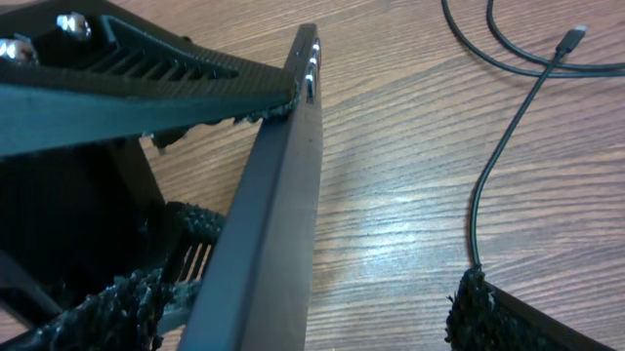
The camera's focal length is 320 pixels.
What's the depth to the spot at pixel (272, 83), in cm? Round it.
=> 8 cm
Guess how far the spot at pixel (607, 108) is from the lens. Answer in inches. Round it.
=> 10 in
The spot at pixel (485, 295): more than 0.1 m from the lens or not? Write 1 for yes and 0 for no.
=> 0
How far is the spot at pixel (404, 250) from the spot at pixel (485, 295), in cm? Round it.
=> 18 cm
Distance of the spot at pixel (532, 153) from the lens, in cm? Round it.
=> 26 cm
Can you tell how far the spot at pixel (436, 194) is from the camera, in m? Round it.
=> 0.27 m
